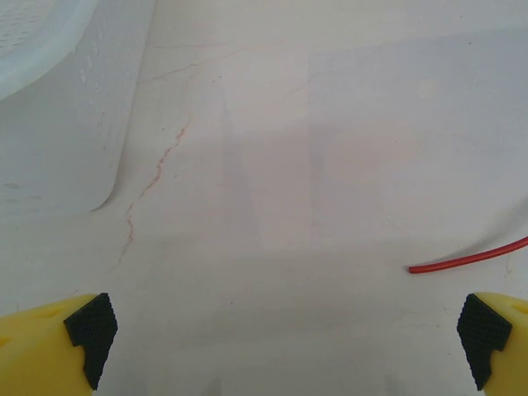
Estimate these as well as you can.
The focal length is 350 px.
to point at the basket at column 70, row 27 how must the gripper move in left right and up down
Round it.
6 cm to the left and 7 cm up.
Quick one: depth of the basket? Round it.
11 cm.
